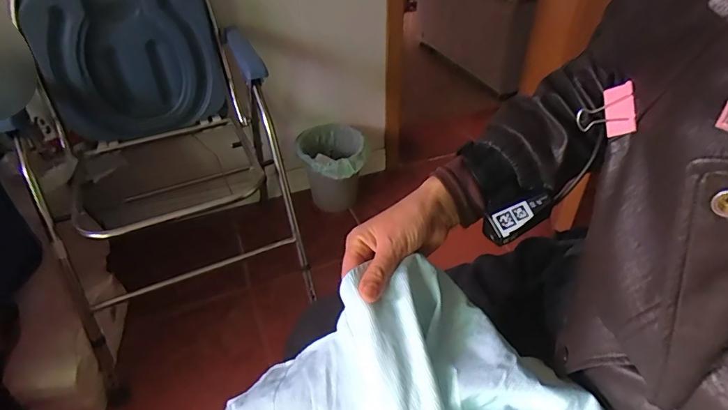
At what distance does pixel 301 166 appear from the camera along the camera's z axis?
1.54m

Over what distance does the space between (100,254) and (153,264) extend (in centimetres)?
22.1

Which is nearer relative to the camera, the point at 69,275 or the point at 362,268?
the point at 362,268

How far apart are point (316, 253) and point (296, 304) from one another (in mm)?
156

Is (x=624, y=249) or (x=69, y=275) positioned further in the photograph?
(x=69, y=275)

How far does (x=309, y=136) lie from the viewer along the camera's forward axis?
4.674ft

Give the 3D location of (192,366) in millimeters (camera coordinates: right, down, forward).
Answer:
(-437, 412, 1109)

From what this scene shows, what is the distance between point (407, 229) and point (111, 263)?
3.555 feet

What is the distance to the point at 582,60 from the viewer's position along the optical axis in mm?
389

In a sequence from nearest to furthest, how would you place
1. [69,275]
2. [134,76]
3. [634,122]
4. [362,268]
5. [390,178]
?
[634,122] < [362,268] < [69,275] < [134,76] < [390,178]

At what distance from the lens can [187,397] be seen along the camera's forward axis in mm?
1055

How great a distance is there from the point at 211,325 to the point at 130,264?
29.2 cm

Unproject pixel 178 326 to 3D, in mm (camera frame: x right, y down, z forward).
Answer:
(-500, 328, 1170)

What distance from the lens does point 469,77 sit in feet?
6.36

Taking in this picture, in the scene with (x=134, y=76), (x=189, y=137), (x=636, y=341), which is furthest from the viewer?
(x=189, y=137)

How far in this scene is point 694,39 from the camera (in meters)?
0.21

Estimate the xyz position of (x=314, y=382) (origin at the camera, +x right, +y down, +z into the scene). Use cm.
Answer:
(-4.9, 17.6, 43.1)

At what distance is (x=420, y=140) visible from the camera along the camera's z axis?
5.674 ft

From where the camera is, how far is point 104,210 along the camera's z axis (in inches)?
48.36

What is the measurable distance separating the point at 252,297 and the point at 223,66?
647 mm

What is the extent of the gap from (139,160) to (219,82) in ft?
1.01

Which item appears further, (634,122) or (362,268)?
(362,268)

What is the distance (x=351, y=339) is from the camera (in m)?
0.39
